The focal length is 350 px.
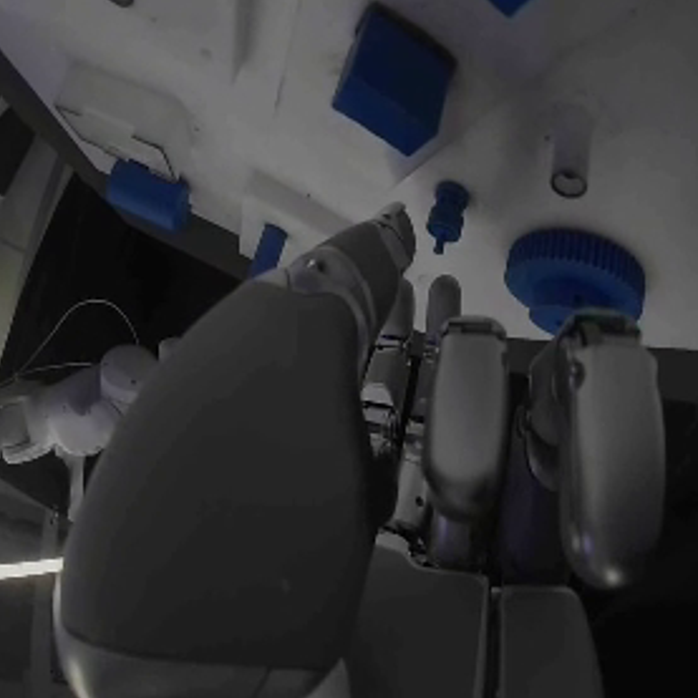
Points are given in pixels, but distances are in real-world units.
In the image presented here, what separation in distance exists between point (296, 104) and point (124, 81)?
0.322 ft

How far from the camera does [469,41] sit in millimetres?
58

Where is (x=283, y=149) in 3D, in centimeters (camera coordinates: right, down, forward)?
(-2.9, -7.4, 14.4)

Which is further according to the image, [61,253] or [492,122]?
[61,253]

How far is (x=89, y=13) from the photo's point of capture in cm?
7.0

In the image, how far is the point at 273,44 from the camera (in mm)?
86

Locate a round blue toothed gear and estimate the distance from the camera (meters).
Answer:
(575, 275), 0.114 meters

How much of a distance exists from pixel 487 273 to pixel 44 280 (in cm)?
167.4

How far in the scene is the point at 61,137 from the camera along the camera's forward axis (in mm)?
231

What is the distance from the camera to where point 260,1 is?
71 millimetres

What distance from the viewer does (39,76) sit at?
120 millimetres

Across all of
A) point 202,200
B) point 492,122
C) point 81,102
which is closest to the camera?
point 492,122

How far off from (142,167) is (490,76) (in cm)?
23.1

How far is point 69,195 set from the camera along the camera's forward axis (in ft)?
3.53

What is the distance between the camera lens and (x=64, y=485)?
1.17 m

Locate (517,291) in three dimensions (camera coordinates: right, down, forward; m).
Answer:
(0.079, -0.021, 0.147)

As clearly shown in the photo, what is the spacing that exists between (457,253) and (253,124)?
0.11 metres

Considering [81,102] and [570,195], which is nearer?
[570,195]
